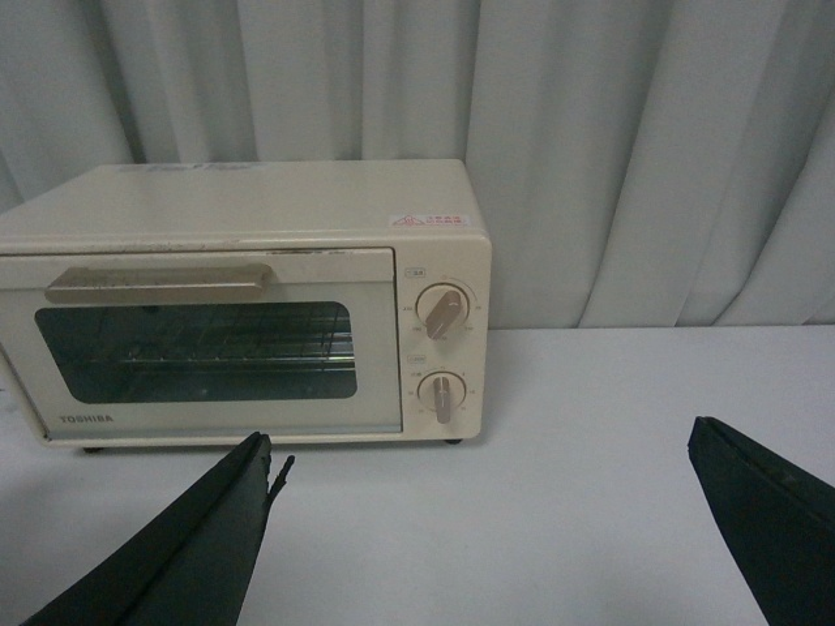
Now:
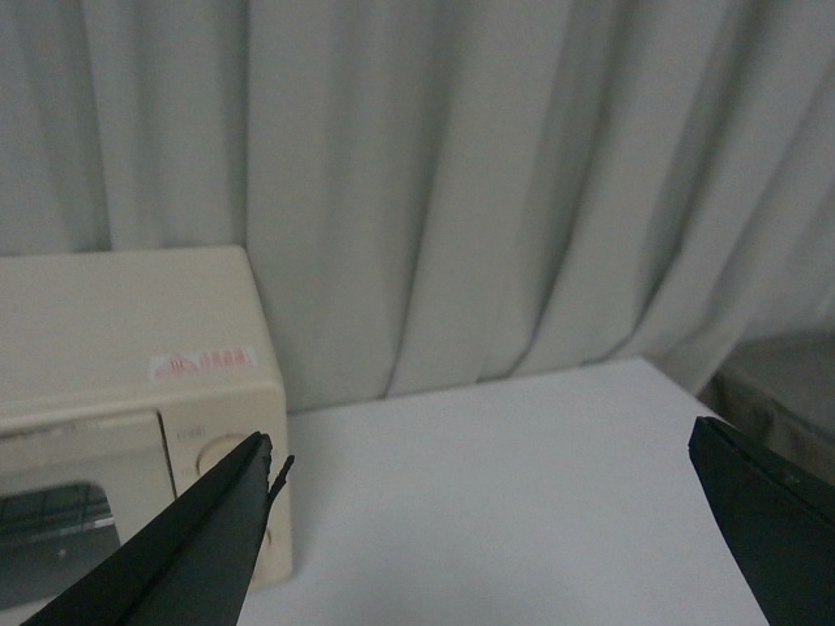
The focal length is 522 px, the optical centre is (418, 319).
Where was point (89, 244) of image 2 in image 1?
[346, 155]
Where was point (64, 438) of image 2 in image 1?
[329, 261]
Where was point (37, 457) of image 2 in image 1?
[310, 272]
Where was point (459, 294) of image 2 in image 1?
[665, 220]
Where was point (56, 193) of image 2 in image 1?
[328, 110]
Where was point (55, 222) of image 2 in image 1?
[325, 134]
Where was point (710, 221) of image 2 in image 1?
out of view
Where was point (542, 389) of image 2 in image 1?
[753, 338]
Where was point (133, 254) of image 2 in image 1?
[377, 159]
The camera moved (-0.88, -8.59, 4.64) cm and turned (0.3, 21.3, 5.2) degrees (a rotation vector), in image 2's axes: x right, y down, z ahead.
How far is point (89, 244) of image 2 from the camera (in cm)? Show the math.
Match in image 1: (346, 155)
Lens distortion: small
Without the rotation = (346, 155) rotated by (-0.3, -21.3, -5.2) degrees = (110, 153)
Parallax in y = 153 − 244 = -91 px
Pixels from centre = 153 − 319 = -166 px
Depth = (focal length × move down − pixels from centre × move ahead) ÷ parallax = (522 × (-8.59) − (-166) × 4.64) ÷ (-91) = (-4483.98 − (-770.24)) ÷ (-91) = -3713.74 ÷ (-91) = 40.8 cm
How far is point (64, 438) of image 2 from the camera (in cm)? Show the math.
Match in image 1: (329, 261)
Lens distortion: small
Without the rotation = (329, 261) rotated by (-0.3, -21.3, -5.2) degrees = (99, 275)
Parallax in y = 275 − 438 = -163 px
Pixels from centre = 275 − 319 = -44 px
Depth = (focal length × move down − pixels from centre × move ahead) ÷ parallax = (522 × (-8.59) − (-44) × 4.64) ÷ (-163) = (-4483.98 − (-204.16)) ÷ (-163) = -4279.82 ÷ (-163) = 26.3 cm
